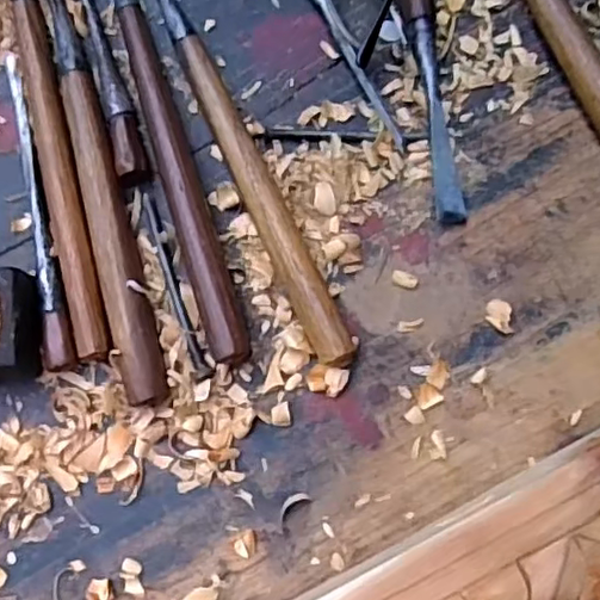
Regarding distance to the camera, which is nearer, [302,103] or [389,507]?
[389,507]

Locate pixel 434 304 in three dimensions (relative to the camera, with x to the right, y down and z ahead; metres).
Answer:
(0.058, 0.002, 0.320)

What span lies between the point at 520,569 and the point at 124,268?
196 millimetres

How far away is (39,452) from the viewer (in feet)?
1.01

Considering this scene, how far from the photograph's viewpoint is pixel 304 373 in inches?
12.37

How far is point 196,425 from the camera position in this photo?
1.014ft

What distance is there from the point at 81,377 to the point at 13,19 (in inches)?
6.75

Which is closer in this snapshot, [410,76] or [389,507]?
[389,507]

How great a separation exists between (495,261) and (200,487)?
6.31 inches

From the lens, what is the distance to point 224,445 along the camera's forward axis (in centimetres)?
30.7

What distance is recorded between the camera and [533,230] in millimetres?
326

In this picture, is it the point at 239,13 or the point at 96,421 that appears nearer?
the point at 96,421

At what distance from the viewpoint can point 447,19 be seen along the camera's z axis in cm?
34.2

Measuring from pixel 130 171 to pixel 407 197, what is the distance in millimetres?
124

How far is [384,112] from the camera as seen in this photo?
0.33 m

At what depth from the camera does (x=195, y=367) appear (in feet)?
1.02

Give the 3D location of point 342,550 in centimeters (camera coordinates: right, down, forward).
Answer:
(1.8, 10.4, 30.4)

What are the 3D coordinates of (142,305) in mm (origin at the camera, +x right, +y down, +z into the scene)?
(-67, 3, 308)

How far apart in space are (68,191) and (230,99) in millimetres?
83

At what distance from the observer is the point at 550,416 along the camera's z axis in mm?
313

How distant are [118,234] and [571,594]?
0.747 ft
